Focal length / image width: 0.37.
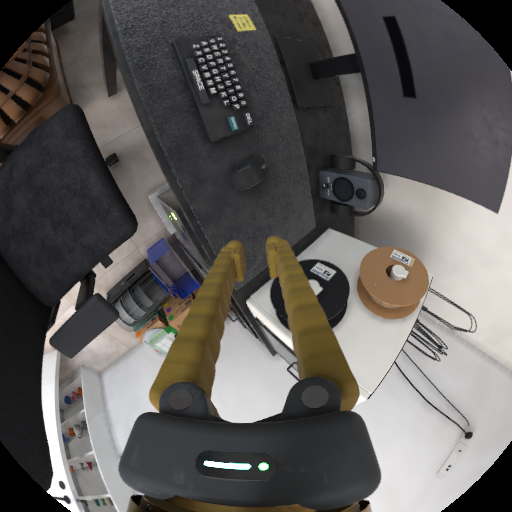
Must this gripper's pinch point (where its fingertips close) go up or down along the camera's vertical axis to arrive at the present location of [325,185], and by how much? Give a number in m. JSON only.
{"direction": "up", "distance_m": 0.220}

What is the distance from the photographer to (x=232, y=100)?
0.289 meters

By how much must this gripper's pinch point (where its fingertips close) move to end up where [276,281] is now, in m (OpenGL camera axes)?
(0.054, -0.068, -0.261)

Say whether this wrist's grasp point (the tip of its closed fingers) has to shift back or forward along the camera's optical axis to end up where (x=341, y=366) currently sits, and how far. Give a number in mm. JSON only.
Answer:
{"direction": "back", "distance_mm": 174}

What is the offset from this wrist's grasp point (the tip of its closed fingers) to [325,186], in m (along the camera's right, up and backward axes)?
(0.218, 0.217, -0.309)

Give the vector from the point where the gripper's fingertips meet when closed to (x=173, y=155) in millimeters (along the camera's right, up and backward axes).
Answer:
(-153, 186, -63)

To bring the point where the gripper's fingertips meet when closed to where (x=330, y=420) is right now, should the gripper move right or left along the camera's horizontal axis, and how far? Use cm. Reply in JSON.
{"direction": "right", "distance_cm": 1.9}

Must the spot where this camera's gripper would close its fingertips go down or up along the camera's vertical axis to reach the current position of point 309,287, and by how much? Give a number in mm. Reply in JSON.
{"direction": "down", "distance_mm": 22}

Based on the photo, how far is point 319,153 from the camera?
0.528 m

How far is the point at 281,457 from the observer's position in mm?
25

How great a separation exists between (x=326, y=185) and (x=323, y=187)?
0.012m

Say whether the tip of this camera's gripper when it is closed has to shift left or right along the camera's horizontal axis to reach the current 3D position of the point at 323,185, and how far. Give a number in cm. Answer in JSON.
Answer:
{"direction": "right", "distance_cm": 21.3}

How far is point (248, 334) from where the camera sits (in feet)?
3.475

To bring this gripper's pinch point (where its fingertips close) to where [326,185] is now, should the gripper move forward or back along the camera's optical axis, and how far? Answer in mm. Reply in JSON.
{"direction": "forward", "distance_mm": 308}

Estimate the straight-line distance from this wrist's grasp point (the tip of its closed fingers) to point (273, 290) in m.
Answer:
0.262

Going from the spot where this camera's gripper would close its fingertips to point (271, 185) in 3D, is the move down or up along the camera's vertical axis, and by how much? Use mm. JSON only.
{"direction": "up", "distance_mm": 180}

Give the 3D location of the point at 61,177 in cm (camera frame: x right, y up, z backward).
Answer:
(-49.4, 19.9, -26.9)

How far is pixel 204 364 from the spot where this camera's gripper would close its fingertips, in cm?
16.6
